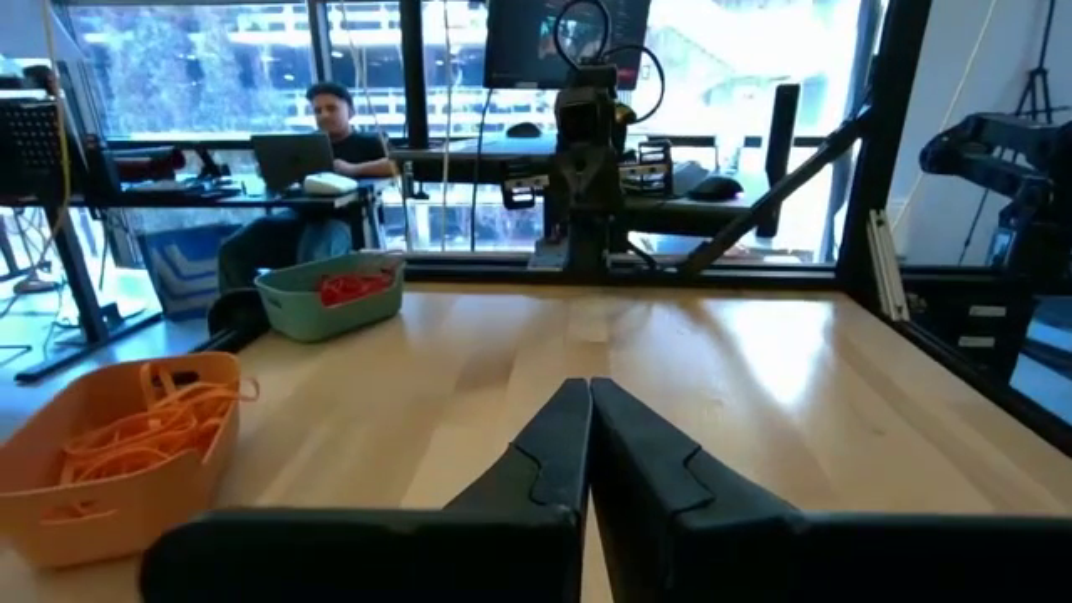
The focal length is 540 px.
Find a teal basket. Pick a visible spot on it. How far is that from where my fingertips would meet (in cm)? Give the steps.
Where the fingertips would meet: pixel (591, 402), depth ~ 11.0 cm
Teal basket: pixel (310, 324), depth ~ 55.0 cm
Ahead = object depth - fingertip depth = 55.0 - 11.0 = 44.0 cm
Right of the fingertips ~ -24.4 cm
Down from the fingertips ~ -0.2 cm
Straight-line distance = sqrt(ahead**2 + right**2 + down**2) = sqrt(44.0**2 + (-24.4)**2 + (-0.2)**2) = 50.3 cm
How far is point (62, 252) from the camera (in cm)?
232.7
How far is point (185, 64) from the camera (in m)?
2.967
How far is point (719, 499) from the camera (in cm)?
6.0
